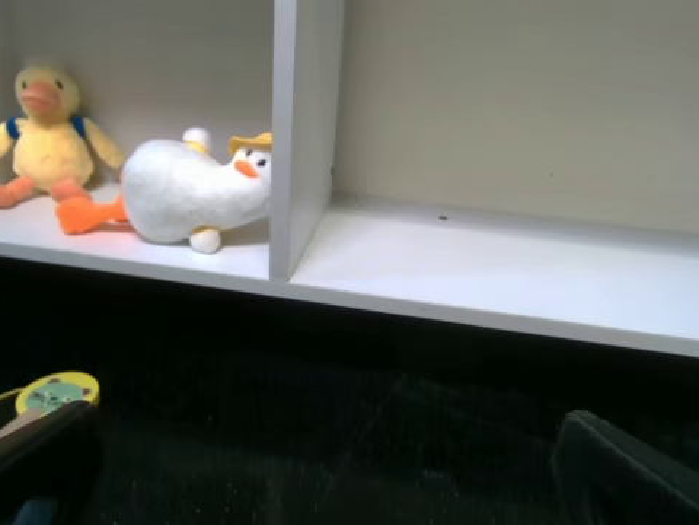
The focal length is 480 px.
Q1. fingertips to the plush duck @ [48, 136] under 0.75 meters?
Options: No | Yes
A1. Yes

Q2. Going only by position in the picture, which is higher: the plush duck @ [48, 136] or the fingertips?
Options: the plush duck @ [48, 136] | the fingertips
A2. the plush duck @ [48, 136]

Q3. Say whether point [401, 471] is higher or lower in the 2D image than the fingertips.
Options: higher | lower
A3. lower

